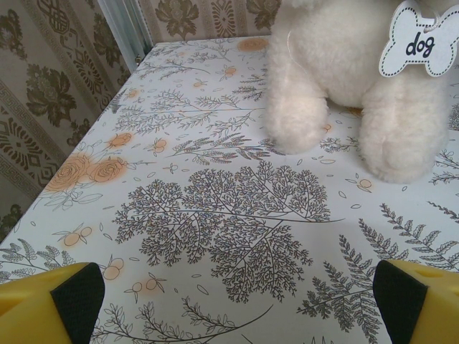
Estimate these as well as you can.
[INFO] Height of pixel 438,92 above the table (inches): 2.0
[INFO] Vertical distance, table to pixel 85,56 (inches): 0.9
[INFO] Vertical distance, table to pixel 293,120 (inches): 1.1
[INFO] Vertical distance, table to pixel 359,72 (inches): 2.7
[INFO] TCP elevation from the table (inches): 2.9
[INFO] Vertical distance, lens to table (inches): 6.5
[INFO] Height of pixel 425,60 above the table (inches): 3.0
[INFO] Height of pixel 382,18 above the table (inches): 4.0
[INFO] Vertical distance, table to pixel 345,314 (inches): 0.0
